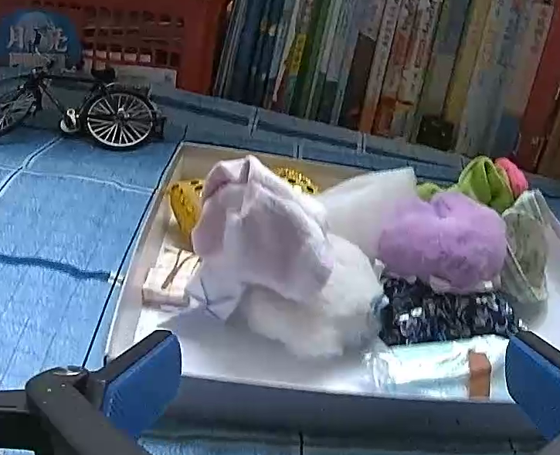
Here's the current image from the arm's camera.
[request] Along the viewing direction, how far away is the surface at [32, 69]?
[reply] 52.6cm
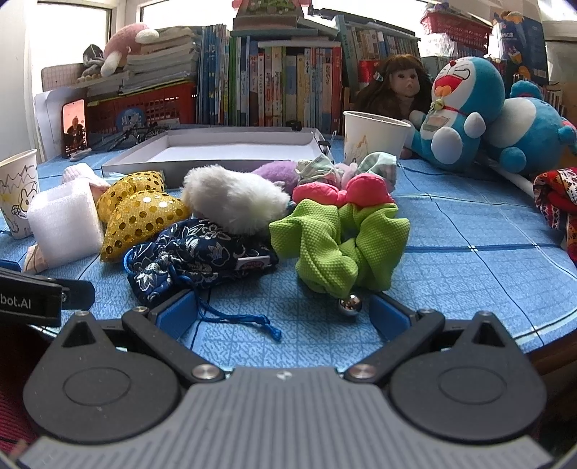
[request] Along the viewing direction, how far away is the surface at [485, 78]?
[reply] 30.0cm
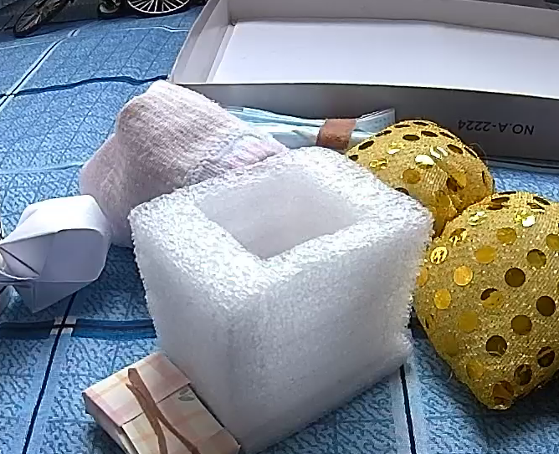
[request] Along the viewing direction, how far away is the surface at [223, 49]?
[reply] 41.8cm
